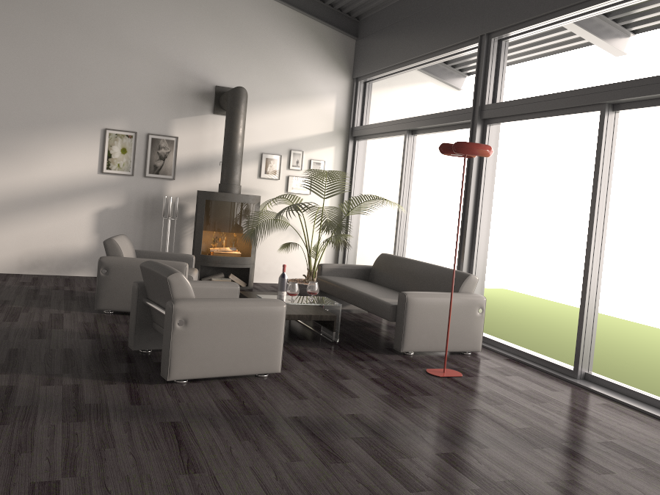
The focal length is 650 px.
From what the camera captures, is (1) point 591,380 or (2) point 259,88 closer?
(1) point 591,380

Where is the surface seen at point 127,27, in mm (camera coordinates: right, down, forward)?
(-2614, -2836, 8252)

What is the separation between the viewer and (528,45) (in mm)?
8431

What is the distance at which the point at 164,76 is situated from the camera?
849 cm

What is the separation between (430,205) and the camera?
33.5ft

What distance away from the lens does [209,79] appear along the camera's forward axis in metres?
8.72

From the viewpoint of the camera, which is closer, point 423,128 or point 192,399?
point 192,399

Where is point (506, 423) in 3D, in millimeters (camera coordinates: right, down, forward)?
(1087, 1079, 4061)

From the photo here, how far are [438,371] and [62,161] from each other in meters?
5.58

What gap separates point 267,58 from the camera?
899 cm

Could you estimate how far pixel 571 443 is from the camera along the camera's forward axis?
12.5ft

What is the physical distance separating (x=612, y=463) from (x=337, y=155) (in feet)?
21.8

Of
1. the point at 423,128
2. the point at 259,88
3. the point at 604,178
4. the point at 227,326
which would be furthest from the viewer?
the point at 259,88

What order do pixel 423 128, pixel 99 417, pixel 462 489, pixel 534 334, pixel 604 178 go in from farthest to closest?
1. pixel 423 128
2. pixel 534 334
3. pixel 604 178
4. pixel 99 417
5. pixel 462 489

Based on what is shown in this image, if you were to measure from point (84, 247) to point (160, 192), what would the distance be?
1.20 metres

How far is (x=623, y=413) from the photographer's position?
14.8 ft

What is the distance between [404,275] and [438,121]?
72.0 inches

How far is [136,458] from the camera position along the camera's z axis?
9.96ft

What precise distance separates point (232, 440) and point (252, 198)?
5.33 meters

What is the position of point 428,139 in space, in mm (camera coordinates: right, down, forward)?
(1530, -1686, 10082)

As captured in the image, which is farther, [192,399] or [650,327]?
[650,327]

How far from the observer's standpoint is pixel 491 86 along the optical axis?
6.50 m

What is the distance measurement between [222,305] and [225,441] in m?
1.13
